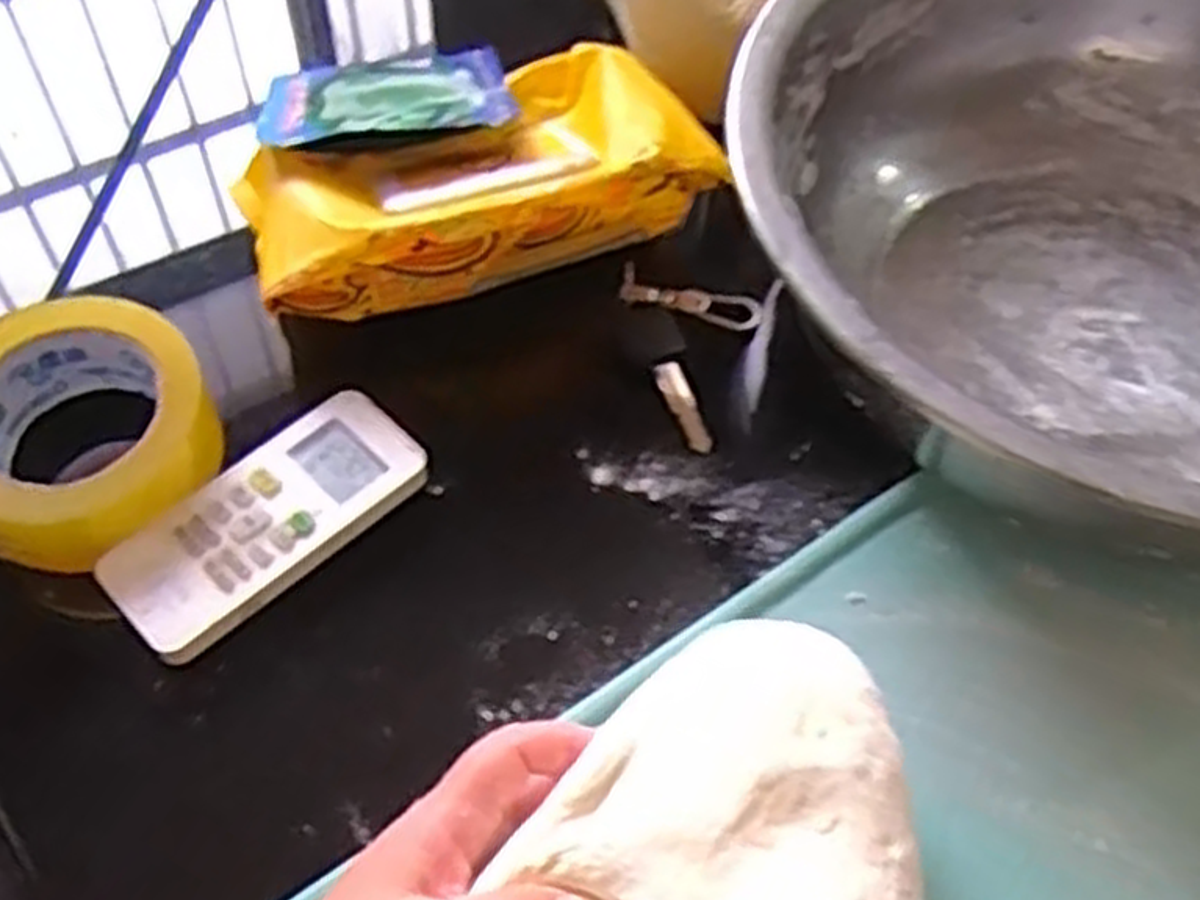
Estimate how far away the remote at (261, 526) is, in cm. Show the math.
Edges: (127, 620), (396, 422)
Physical size ≈ 13.4 cm
Size in the image = √((396 - 127)² + (620 - 422)²) = 334 px
Focal length ≈ 1200 px
Distance from the camera = focal length × physical size / size in the image = 1200 × 13.4 / 334 = 48.1 cm
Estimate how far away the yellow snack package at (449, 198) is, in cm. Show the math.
Edges: (257, 290), (714, 138)
Physical size ≈ 21.8 cm
Size in the image = √((714 - 257)² + (290 - 138)²) = 482 px
Distance from the camera = focal length × physical size / size in the image = 1200 × 21.8 / 482 = 54.3 cm
